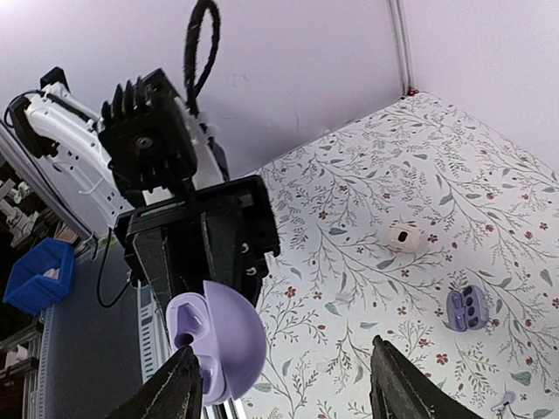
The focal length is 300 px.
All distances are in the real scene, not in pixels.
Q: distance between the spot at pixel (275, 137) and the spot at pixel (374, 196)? 13.4 inches
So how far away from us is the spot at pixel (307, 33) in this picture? 24.5 inches
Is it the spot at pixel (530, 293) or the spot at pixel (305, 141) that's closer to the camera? The spot at pixel (530, 293)
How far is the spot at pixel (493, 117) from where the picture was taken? 21.2 inches
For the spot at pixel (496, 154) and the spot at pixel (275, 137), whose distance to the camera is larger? The spot at pixel (275, 137)
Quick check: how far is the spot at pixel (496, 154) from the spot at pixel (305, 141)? 19.6 inches
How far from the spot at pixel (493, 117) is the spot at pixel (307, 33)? 18.8 inches
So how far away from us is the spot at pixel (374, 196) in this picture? 21.4 inches
